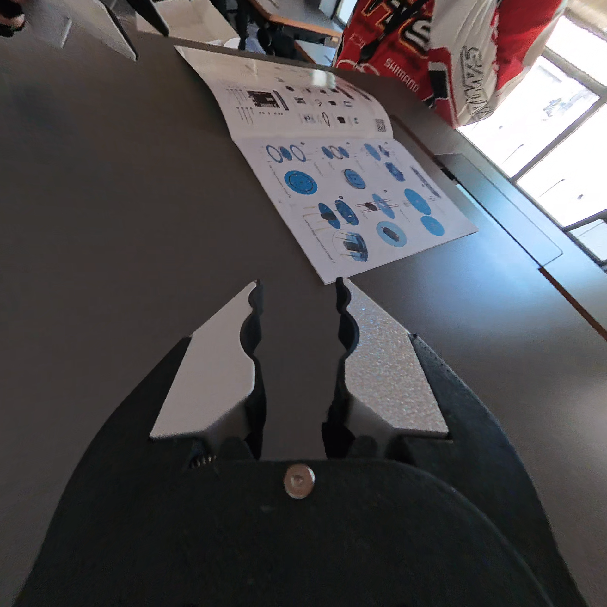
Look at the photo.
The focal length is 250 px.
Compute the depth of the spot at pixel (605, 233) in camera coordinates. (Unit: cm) Maybe 238.6 centimetres.
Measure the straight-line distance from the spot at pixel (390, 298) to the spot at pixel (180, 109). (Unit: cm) About 31.3 centimetres, straight-line.
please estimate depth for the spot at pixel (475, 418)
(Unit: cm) Around 6.6 centimetres.
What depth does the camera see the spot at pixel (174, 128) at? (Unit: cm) The depth is 27.0 centimetres.
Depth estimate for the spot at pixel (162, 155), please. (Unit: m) About 0.245 metres from the camera.
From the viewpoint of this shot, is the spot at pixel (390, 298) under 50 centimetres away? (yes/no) yes
